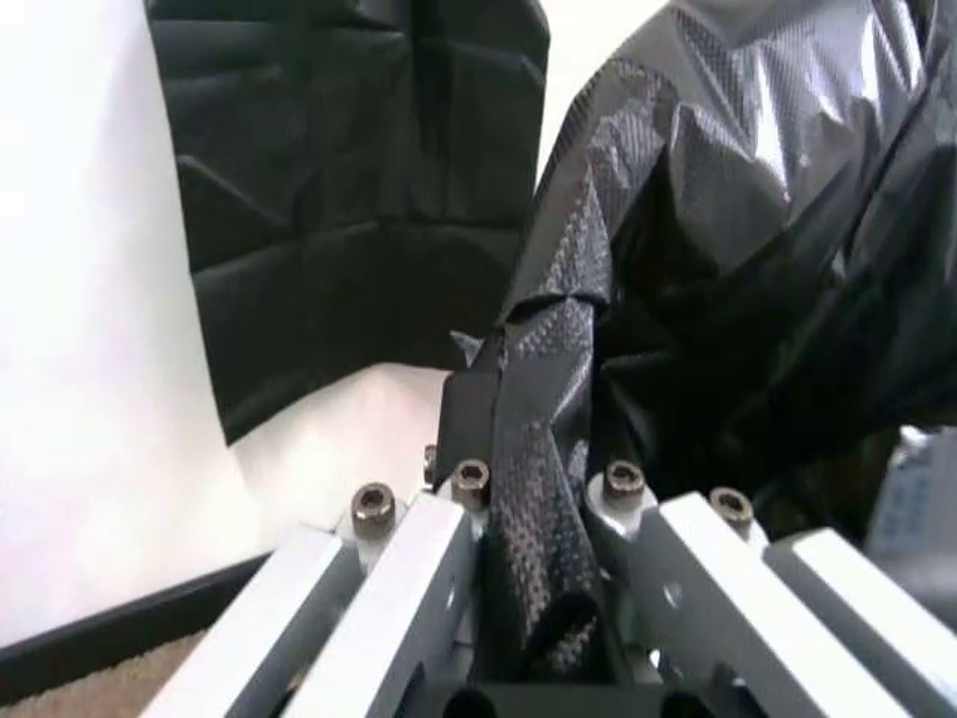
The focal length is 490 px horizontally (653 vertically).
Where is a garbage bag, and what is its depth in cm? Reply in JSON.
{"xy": [356, 138], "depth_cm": 38.9}
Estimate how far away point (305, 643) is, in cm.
7.3
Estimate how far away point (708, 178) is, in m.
0.126
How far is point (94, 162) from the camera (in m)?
0.336
